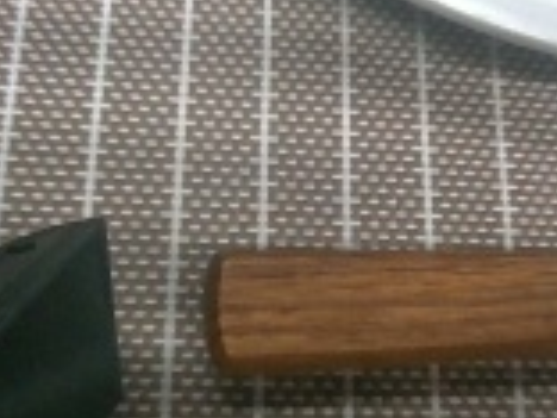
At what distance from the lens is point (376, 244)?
11.8 centimetres

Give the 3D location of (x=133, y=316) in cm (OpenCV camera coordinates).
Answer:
(-2.0, 1.5, 11.2)

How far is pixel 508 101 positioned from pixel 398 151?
0.022m

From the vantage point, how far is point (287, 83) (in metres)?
0.126

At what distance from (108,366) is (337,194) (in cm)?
4.3

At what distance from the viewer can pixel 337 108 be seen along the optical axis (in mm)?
125

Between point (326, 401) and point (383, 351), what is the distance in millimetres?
15

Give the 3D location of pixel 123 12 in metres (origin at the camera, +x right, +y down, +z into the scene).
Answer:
(-0.024, -0.031, 0.129)

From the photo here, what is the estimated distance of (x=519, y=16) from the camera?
0.111 metres

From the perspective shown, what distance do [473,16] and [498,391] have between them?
0.180 feet

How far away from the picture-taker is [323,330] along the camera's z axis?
10.0 cm

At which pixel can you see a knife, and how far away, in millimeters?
(490, 305), 102 millimeters

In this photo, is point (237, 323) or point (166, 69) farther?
point (166, 69)

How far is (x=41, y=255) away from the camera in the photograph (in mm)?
84

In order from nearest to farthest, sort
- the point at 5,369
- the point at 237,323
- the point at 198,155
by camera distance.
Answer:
the point at 5,369 → the point at 237,323 → the point at 198,155

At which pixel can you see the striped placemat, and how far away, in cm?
(330,76), 12.7 cm

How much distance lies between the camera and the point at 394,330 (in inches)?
3.94

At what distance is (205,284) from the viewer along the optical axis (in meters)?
0.114

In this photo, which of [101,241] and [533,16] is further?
[533,16]
